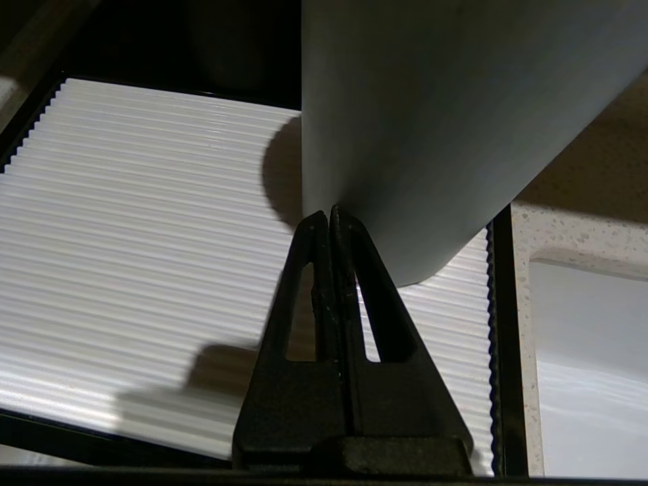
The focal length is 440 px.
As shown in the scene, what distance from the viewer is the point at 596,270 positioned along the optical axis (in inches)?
9.85

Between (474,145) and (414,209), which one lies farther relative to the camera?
(414,209)

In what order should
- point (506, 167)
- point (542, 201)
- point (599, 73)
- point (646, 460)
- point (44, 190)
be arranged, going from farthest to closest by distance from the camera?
point (646, 460), point (542, 201), point (44, 190), point (506, 167), point (599, 73)

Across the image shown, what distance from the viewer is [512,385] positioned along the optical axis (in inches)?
5.96

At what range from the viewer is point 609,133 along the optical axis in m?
0.289

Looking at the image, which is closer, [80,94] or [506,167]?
[506,167]

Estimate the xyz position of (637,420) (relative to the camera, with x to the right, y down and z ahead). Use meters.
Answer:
(0.228, 0.130, 0.334)

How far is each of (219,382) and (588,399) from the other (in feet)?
1.009

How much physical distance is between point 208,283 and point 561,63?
4.85 inches

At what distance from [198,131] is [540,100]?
0.149m

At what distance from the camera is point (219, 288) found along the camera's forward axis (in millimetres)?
156

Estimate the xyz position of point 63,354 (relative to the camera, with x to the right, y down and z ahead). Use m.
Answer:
(-0.086, 0.037, 0.138)

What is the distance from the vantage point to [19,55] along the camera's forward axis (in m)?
0.250

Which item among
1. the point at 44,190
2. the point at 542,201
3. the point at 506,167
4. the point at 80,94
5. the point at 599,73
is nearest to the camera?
the point at 599,73

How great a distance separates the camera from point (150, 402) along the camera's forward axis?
13.3cm

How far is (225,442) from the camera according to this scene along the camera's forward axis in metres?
0.130

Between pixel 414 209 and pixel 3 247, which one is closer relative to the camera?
pixel 414 209

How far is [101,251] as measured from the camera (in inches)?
6.26

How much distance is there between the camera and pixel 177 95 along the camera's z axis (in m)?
0.203

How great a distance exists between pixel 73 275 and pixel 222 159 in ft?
0.244

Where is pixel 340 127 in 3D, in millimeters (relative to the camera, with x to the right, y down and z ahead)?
(4, -28, 109)

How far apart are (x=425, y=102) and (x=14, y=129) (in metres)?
0.188

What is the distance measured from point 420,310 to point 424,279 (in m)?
0.012
